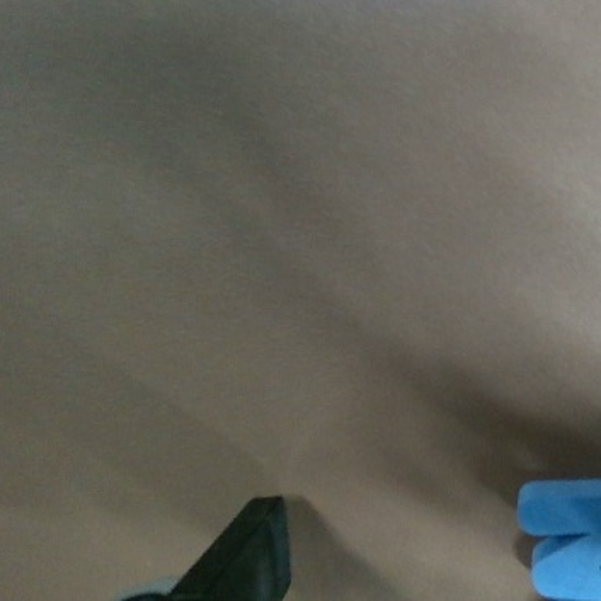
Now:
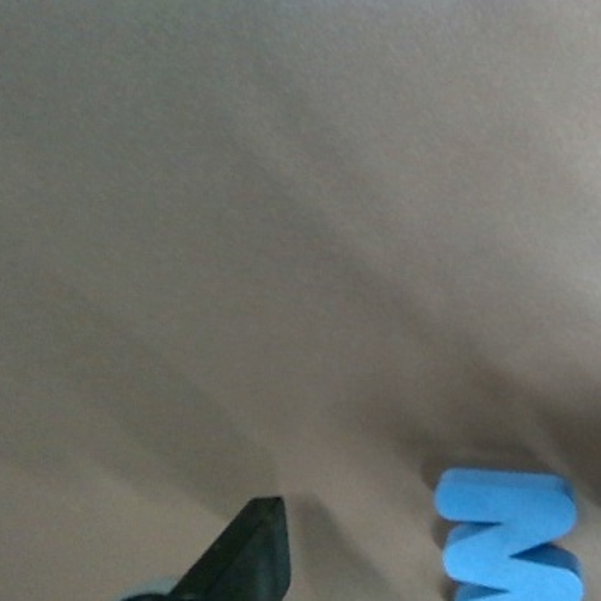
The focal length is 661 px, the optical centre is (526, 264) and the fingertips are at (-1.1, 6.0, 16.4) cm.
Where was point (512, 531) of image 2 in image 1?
[599, 541]
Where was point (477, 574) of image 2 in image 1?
[568, 589]
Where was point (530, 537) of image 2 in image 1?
out of view
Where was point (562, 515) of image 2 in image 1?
out of view
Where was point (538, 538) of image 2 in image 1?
out of view
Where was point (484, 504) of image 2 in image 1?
[568, 516]
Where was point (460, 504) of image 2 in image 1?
[544, 518]
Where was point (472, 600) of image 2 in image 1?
out of view
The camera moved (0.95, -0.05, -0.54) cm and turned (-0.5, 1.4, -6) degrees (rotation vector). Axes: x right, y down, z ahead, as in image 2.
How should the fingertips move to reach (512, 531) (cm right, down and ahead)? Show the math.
Match in image 1: (599, 541)
Lens distortion: small
Without the rotation = (599, 541) rotated by (0.5, -1.4, 6) degrees = (554, 539)
Shift in x = 554 - 512 = 42 px
Pixels from centre = 554 - 526 = 28 px
Depth = (focal length · move right - pixels from centre · move ahead) / shift = (661 · 0.95 - 28 · (-0.54)) / 42 = (627.95 - (-15.12)) / 42 = 643.07 / 42 = 15.3 cm
Right of the camera = (x - centre x) · depth / focal length = (512 - 526) · 15.3 / 661 = -0.3 cm
Down from the camera = (y - centre y) · depth / focal length = (531 - 264) · 15.3 / 661 = 6.2 cm
Offset = (right, down, depth) - fingertips = (-0.3, 6.2, 15.3) - (-1.1, 6.0, 16.4) = (0.8, 0.2, -1.1) cm
Between the fingers? yes
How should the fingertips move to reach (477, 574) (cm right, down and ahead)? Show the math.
Match in image 1: (568, 589)
Lens distortion: small
Without the rotation = (568, 589) rotated by (0.5, -1.4, 6) degrees = (518, 583)
Shift in x = 518 - 477 = 41 px
Pixels from centre = 518 - 526 = -8 px
Depth = (focal length · move right - pixels from centre · move ahead) / shift = (661 · 0.95 - (-8) · (-0.54)) / 41 = (627.95 - 4.32) / 41 = 623.63 / 41 = 15.2 cm
Right of the camera = (x - centre x) · depth / focal length = (477 - 526) · 15.2 / 661 = -1.1 cm
Down from the camera = (y - centre y) · depth / focal length = (574 - 264) · 15.2 / 661 = 7.1 cm
Offset = (right, down, depth) - fingertips = (-1.1, 7.1, 15.2) - (-1.1, 6.0, 16.4) = (0.0, 1.1, -1.2) cm
Between the fingers? maybe
